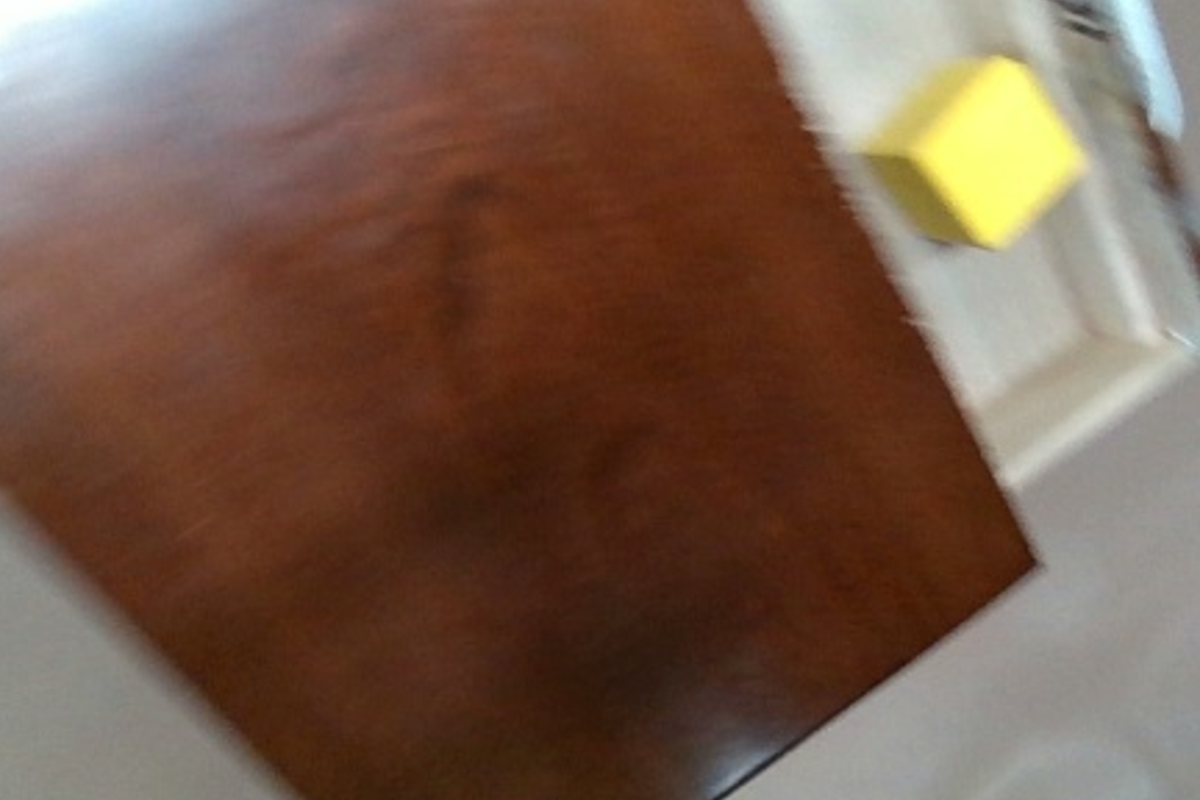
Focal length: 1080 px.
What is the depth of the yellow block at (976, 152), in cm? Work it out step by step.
True size: about 6.6 cm
Edges: (920, 89), (1037, 219)
Apparent size = sqrt((1037 - 920)^2 + (219 - 89)^2) = 175 px
Distance from the camera = focal length * true size / apparent size = 1080 * 6.6 / 175 = 40.7 cm
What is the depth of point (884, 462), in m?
0.36
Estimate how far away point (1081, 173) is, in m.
0.41
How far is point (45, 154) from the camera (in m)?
0.27
